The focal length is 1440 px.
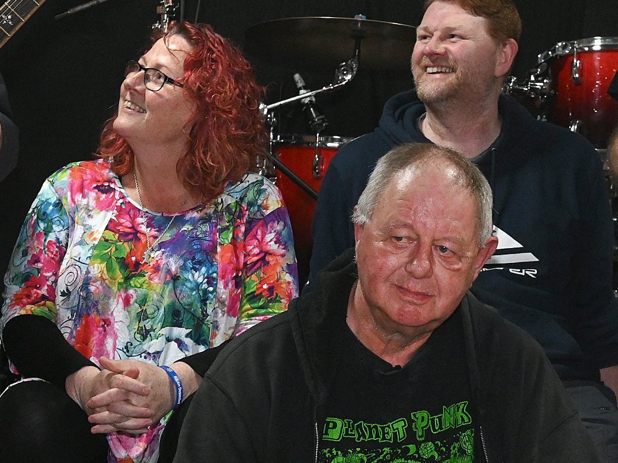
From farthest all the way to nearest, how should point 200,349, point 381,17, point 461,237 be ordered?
point 381,17 → point 200,349 → point 461,237

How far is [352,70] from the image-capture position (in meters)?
4.91

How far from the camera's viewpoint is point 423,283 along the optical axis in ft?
7.77

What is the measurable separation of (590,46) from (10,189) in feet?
7.75

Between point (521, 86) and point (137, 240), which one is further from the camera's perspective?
point (521, 86)

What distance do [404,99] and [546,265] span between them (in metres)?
0.66

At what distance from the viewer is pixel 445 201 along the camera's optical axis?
239 centimetres

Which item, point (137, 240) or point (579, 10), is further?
point (579, 10)

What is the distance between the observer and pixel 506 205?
342 cm

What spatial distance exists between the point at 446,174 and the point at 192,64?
1205 mm

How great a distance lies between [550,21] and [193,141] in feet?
7.72

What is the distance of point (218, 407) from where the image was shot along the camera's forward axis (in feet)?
7.75

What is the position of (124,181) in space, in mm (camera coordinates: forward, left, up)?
(3471, 424, 119)

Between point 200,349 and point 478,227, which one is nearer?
point 478,227

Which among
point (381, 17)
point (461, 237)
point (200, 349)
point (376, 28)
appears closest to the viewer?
point (461, 237)

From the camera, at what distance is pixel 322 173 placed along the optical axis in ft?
15.3

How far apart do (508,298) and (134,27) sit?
2.68 m

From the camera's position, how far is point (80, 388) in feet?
10.0

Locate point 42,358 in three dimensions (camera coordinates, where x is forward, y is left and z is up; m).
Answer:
(3.16, 0.55, -0.26)

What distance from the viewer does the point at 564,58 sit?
14.5 feet

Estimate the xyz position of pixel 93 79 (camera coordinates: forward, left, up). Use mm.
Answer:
(5606, 801, 579)

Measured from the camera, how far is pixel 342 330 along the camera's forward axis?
248 centimetres

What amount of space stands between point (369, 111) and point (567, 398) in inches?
123
